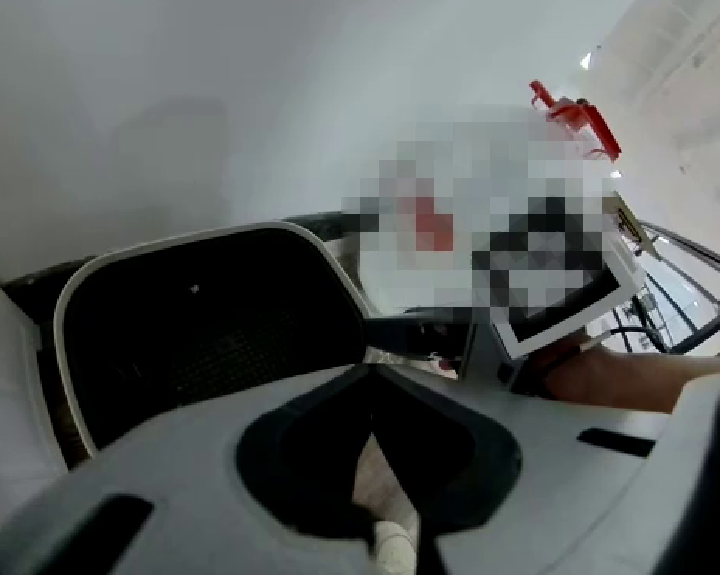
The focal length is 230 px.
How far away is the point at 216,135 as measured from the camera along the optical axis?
180mm

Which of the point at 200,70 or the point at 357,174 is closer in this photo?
the point at 200,70

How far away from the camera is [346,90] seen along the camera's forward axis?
0.696 ft

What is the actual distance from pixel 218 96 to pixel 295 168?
5.70 inches

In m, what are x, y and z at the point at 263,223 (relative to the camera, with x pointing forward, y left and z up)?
(0.233, 0.104, 0.066)

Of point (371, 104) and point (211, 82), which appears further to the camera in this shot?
point (371, 104)

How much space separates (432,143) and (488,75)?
0.568 ft

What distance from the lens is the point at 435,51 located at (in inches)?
8.13

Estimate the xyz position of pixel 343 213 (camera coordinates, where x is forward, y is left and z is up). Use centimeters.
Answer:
(46.4, 3.4, 15.3)

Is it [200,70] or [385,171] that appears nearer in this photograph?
[200,70]

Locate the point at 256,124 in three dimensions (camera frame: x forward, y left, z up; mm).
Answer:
(195, 109, 165)

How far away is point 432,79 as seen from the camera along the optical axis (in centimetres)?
25.3

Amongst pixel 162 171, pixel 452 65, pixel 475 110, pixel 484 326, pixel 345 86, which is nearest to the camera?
pixel 484 326

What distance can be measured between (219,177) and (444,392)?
0.29m

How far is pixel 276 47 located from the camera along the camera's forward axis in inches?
5.20

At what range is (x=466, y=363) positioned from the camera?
11.7 cm

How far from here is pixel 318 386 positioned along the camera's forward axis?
8.8 centimetres

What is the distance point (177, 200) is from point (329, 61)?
0.23 meters

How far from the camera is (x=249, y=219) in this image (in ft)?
1.06

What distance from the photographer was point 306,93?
0.631ft

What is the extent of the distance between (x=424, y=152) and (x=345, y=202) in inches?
7.56

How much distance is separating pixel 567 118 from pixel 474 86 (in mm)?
185

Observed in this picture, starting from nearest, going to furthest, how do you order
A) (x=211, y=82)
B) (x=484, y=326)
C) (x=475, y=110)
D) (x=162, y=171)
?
1. (x=484, y=326)
2. (x=211, y=82)
3. (x=162, y=171)
4. (x=475, y=110)
